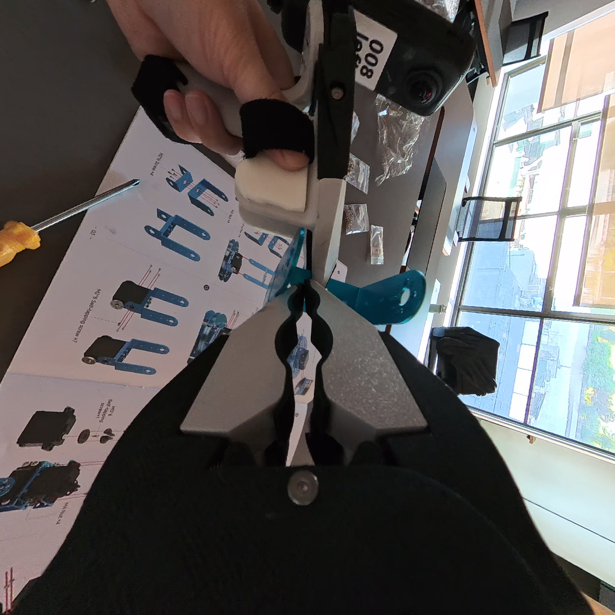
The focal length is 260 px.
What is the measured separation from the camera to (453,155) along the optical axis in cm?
63.1

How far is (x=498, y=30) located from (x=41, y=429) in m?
3.508

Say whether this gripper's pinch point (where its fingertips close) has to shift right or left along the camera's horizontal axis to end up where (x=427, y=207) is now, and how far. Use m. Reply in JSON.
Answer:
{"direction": "right", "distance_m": 0.262}

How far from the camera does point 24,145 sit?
0.158 m

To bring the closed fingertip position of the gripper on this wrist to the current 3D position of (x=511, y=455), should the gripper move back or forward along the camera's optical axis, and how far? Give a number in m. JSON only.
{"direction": "forward", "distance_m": 2.401}

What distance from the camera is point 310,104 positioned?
0.472 ft

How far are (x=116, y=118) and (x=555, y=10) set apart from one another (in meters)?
5.828

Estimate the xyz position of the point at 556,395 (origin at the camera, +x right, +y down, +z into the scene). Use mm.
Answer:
(2457, 867, 2545)

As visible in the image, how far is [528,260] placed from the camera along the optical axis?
2999 mm

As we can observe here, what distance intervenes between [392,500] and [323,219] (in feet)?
0.405

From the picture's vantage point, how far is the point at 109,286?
0.625ft

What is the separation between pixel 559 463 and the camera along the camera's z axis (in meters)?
2.282

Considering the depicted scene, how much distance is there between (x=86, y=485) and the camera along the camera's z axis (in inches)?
7.61

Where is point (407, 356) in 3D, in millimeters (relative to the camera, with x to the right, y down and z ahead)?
(33, 16, 86)

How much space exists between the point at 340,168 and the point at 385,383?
10.8 cm

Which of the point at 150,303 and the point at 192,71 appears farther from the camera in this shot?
the point at 150,303

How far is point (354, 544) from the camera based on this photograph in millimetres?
43

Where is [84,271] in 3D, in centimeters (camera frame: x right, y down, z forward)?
(-15.6, -2.5, 18.0)

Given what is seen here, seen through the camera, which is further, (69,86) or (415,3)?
(69,86)

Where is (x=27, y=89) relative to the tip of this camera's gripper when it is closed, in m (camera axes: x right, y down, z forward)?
(-0.168, -0.119, 0.003)

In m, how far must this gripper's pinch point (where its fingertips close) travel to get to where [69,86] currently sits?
0.203

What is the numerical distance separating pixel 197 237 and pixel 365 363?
0.678 ft

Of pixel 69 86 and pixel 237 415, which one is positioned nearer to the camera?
pixel 237 415

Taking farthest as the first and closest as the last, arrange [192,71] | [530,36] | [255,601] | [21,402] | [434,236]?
[530,36] → [434,236] → [21,402] → [192,71] → [255,601]

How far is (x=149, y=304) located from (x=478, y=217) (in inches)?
115.18

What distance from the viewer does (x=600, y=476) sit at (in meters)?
2.106

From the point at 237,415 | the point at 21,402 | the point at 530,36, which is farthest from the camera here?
the point at 530,36
